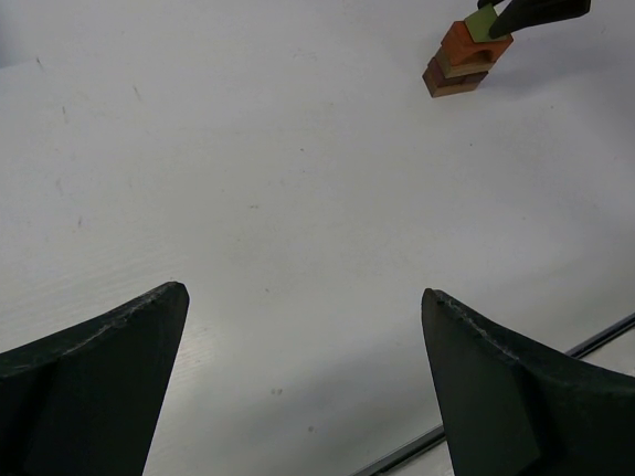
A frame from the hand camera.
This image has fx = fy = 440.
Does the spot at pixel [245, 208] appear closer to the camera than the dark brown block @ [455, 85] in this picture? Yes.
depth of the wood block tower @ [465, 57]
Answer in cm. 43.4 cm.
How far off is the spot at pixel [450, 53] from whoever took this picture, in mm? 438 mm.
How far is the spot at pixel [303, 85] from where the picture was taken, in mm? 447 mm.
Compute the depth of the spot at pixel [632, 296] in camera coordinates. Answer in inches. 18.1 in.
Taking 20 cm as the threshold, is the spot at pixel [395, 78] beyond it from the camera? Yes.
